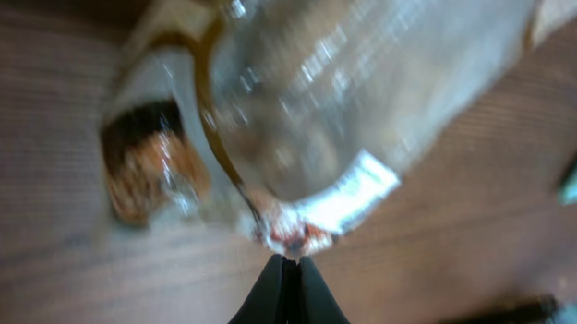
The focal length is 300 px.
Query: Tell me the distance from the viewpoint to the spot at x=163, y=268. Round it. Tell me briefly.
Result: From the viewpoint of this photo, the spot at x=163, y=268 is 16 centimeters away.
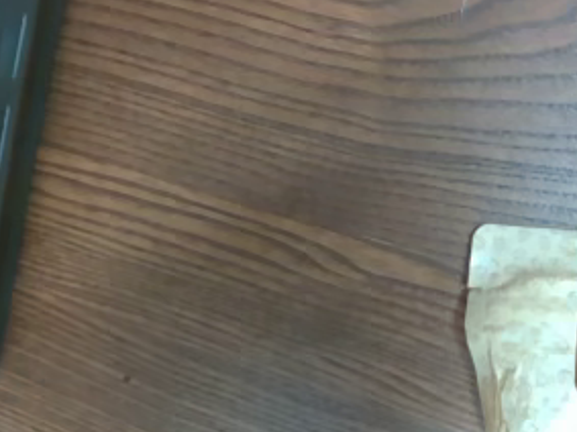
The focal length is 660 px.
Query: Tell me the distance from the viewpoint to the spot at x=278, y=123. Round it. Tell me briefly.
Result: From the viewpoint of this photo, the spot at x=278, y=123 is 30 centimeters away.
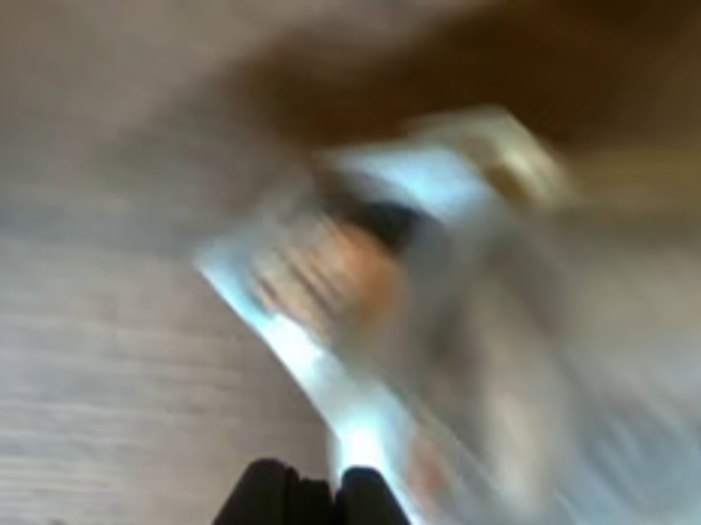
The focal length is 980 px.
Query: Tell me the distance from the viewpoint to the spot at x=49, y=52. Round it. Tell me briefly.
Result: From the viewpoint of this photo, the spot at x=49, y=52 is 20 centimeters away.
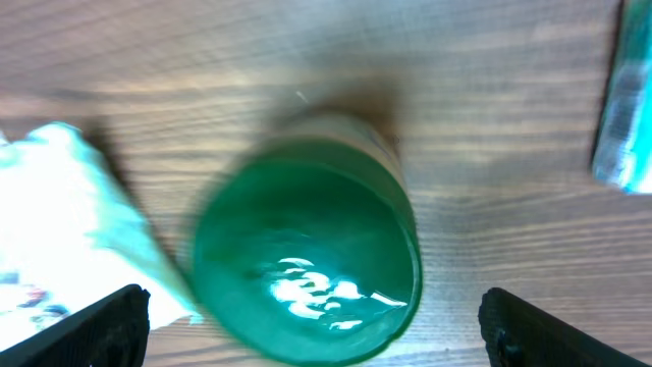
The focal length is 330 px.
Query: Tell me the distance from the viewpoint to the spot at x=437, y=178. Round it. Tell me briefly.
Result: From the viewpoint of this photo, the spot at x=437, y=178 is 16 centimeters away.
